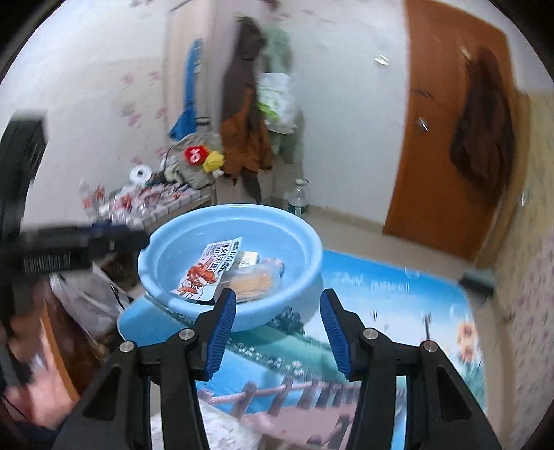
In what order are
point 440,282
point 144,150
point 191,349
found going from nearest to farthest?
point 191,349 → point 440,282 → point 144,150

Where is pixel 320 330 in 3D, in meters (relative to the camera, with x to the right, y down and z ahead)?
(0.059, 0.128, 0.267)

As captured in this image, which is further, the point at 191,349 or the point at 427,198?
the point at 427,198

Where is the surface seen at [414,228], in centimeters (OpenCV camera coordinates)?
(109.4, -7.0, 144.2)

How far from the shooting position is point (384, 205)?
150.2 cm

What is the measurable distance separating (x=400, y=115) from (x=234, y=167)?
1.18 m

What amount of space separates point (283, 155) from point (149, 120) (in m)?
0.96

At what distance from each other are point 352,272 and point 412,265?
3.962 ft

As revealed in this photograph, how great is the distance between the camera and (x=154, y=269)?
9.70 inches

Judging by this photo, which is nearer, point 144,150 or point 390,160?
point 144,150

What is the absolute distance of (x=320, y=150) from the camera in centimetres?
152.3

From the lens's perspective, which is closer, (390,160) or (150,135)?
(150,135)

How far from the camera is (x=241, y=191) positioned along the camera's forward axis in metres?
1.42

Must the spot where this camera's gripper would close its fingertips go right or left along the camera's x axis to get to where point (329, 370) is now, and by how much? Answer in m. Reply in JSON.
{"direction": "right", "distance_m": 0.064}

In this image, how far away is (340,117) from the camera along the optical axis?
4.328 ft

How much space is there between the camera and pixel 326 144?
1.48 meters

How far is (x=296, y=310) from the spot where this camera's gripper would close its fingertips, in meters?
0.18

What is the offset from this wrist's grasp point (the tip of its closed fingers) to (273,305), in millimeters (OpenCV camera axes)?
(-5, 28, 66)

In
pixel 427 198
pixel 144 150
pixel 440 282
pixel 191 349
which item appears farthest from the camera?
pixel 427 198

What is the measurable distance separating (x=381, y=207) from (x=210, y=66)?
152.5 cm

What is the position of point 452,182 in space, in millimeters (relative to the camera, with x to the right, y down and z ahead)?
(1281, -401, 1121)

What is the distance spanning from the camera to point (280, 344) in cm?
25.1

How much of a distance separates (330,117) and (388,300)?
4.725 feet

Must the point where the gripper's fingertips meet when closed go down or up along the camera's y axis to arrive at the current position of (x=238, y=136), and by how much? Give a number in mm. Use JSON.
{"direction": "up", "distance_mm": 568}

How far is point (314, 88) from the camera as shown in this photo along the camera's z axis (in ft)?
4.18

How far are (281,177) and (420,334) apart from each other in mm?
1684

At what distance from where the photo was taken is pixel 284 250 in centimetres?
36.7
